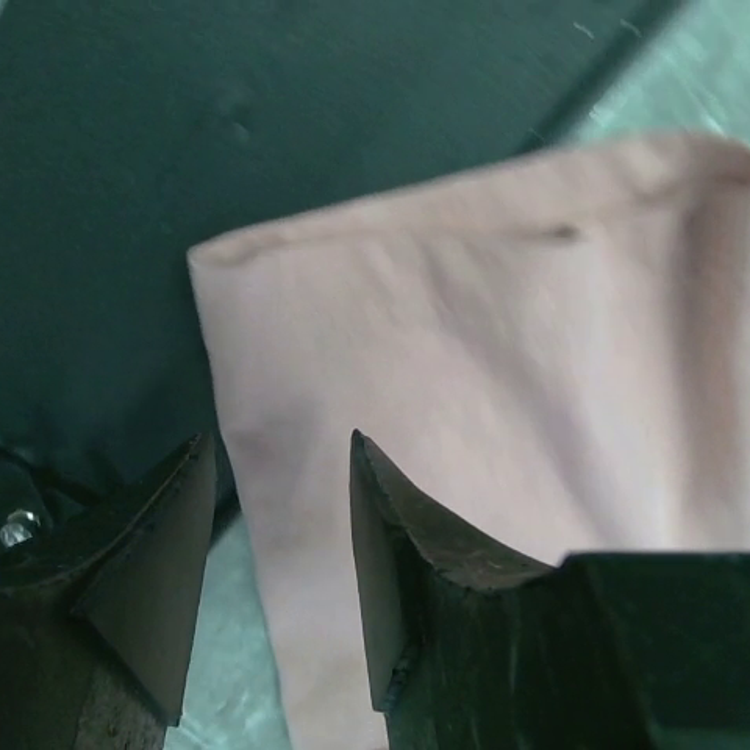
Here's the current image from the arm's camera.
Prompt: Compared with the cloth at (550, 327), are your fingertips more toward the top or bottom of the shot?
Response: Bottom.

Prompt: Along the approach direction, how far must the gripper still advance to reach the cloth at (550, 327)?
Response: 34mm.

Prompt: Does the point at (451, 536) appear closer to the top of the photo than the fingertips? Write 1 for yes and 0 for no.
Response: 0.

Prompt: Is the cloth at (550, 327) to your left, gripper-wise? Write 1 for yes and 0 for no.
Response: 0

